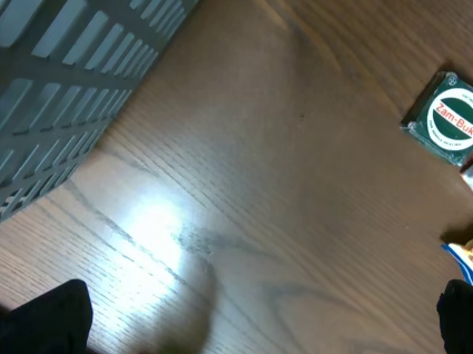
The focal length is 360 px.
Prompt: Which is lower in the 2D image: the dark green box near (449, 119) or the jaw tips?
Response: The jaw tips

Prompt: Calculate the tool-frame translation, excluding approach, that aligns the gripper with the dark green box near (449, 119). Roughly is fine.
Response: Right 17 centimetres / down 3 centimetres

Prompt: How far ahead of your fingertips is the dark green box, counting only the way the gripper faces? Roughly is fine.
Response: 25 centimetres

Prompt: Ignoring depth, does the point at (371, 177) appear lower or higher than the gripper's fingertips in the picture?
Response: Higher

